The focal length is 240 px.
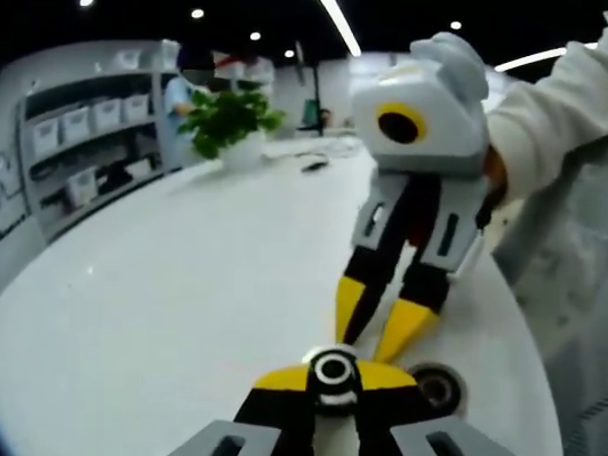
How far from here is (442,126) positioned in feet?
0.323

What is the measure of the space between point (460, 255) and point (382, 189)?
7.4 cm

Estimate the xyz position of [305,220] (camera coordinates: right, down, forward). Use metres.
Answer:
(0.002, -0.012, 0.348)

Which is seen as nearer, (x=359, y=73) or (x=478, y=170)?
(x=478, y=170)

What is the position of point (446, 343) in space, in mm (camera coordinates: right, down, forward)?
(97, 78, 132)

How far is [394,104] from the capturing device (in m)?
0.104

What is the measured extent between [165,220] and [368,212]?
441 mm

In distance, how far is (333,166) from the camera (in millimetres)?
702

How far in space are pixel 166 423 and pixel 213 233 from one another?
275 mm

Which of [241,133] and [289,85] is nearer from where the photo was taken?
[241,133]

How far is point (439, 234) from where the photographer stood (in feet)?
0.394

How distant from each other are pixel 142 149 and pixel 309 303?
2.813m

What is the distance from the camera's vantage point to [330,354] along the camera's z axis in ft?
0.391

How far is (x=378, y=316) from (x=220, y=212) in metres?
0.352

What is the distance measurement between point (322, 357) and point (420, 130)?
0.432 ft

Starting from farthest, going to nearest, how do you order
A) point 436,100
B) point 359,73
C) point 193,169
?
point 359,73 → point 193,169 → point 436,100

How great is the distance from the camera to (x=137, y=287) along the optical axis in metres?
0.238

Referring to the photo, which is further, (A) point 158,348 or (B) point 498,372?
(A) point 158,348

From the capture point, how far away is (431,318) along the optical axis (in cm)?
11.0

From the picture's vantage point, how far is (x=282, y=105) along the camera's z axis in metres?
4.245

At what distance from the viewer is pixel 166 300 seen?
0.697 ft

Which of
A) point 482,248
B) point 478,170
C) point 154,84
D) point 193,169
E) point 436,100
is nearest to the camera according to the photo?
point 436,100

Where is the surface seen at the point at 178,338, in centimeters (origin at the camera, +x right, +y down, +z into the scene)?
(-10.5, 8.6, 16.5)
